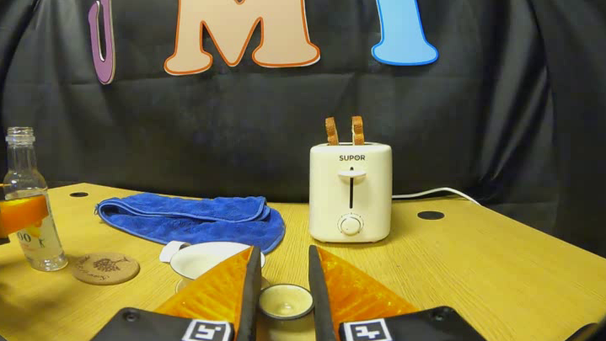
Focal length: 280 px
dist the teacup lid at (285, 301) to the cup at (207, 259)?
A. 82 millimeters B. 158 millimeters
B. 158 millimeters
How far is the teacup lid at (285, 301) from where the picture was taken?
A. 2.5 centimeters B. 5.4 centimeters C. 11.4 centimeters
C. 11.4 centimeters
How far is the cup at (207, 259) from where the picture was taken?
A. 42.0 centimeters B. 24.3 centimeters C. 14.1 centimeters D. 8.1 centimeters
B. 24.3 centimeters
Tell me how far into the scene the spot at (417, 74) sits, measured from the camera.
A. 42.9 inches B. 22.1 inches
B. 22.1 inches
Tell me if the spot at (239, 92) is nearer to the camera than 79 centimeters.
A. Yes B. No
A. Yes
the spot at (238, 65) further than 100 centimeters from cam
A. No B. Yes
A. No
